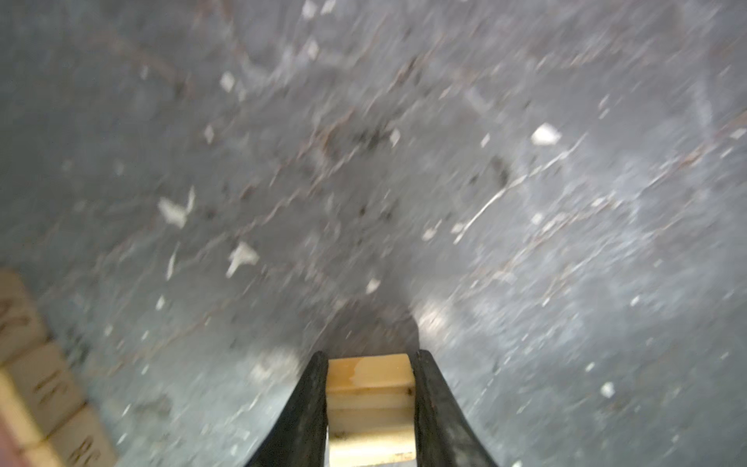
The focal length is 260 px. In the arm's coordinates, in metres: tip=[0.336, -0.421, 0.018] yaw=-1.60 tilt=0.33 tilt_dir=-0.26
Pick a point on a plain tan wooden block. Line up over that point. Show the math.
Plain tan wooden block: at (370, 404)
Spot straight below the gripper: (370, 372)
Gap right in the picture ~ -0.001 m
Gap up in the picture ~ 0.000 m
Picture right, in the arm's axes = (cos(yaw), sin(yaw)) = (cos(-1.60), sin(-1.60)) = (-0.029, -1.000)
Picture up, in the arm's axes = (-sin(yaw), cos(yaw)) = (1.000, -0.029)
Move = gap right * picture right + gap up * picture up = -0.001 * (-0.029, -1.000) + 0.000 * (1.000, -0.029) = (0.000, 0.001) m
Goal = tip + move = (0.336, -0.421) + (0.000, 0.001) = (0.336, -0.420) m
Length of the move = sqrt(0.000**2 + 0.001**2) = 0.001 m
Lined up before the move (within 0.02 m)? 0.001 < 0.02, so yes
